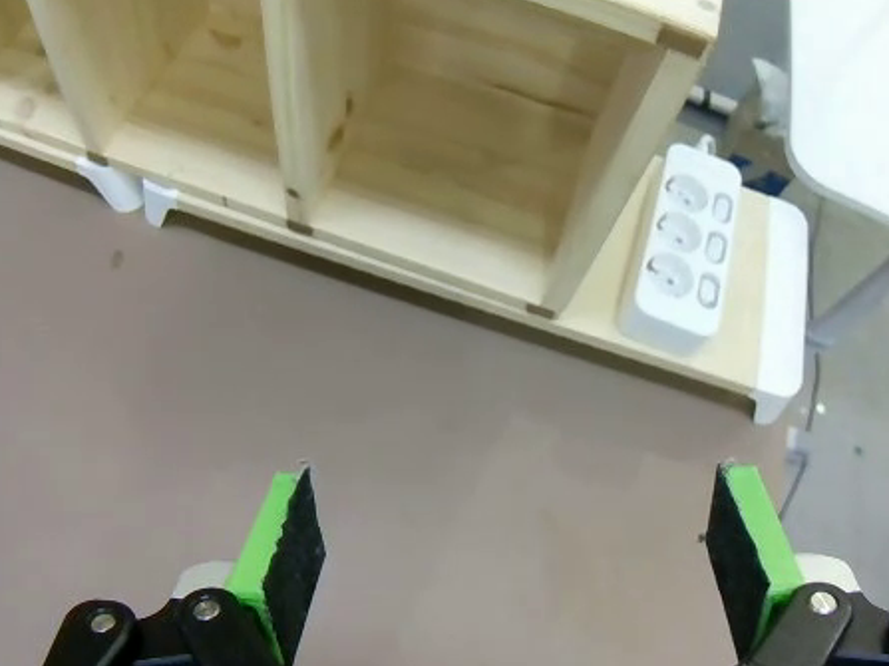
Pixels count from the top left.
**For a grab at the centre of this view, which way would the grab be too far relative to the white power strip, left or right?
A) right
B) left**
B) left

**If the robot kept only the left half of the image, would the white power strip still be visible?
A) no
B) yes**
A) no

